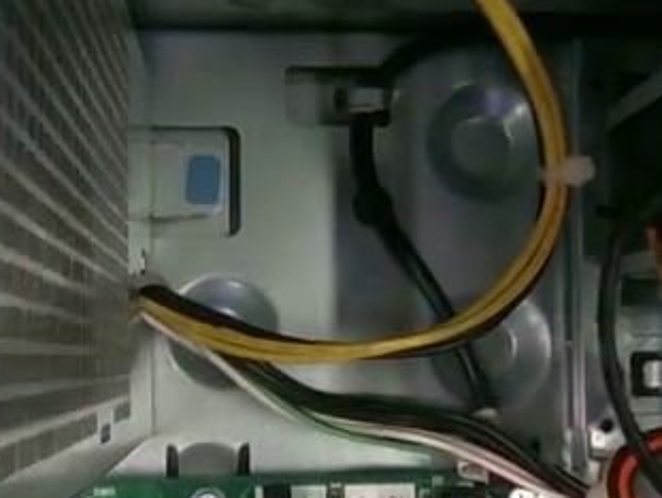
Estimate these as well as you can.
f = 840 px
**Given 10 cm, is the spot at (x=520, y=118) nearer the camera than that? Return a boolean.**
False

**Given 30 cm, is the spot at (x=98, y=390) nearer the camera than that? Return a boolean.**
True

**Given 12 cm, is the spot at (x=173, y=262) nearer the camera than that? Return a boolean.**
False

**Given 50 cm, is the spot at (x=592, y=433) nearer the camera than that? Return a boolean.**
True

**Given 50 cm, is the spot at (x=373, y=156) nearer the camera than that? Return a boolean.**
True

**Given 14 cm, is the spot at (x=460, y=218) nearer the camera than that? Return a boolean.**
False

